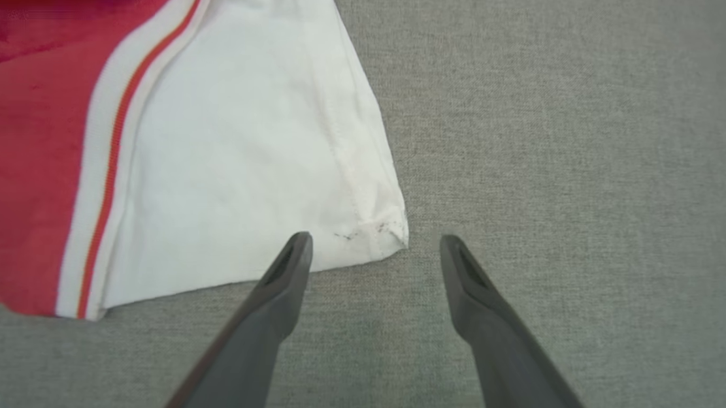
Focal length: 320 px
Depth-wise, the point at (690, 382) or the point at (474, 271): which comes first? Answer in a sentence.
It looks like the point at (474, 271) is nearer.
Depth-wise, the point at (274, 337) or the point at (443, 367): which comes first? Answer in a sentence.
It looks like the point at (274, 337) is nearer.
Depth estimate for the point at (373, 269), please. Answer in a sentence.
Its depth is about 0.129 meters.
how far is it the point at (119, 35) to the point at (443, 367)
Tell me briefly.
0.199 meters or so.
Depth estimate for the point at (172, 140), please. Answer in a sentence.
Its depth is about 0.134 meters.
